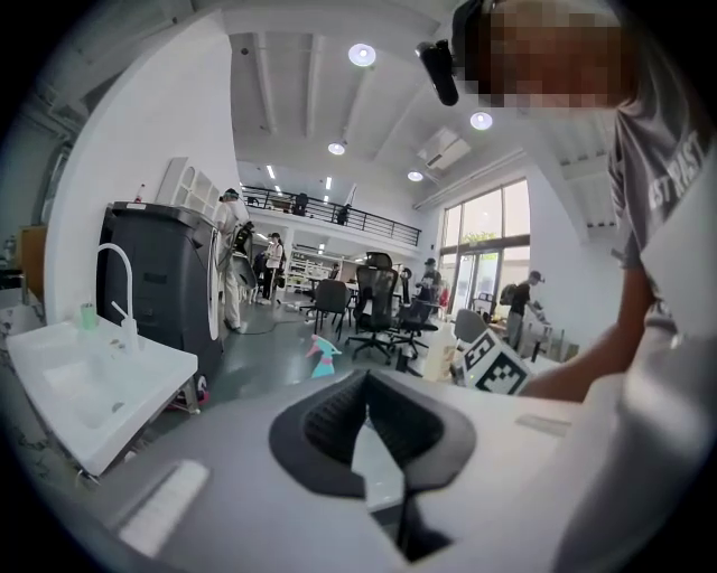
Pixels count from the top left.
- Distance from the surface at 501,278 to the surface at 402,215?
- 4.24 m
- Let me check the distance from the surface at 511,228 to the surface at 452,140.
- 2.87 m
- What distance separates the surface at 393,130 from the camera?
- 3.89 m
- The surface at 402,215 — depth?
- 6.35 m
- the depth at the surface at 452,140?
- 3.40 m
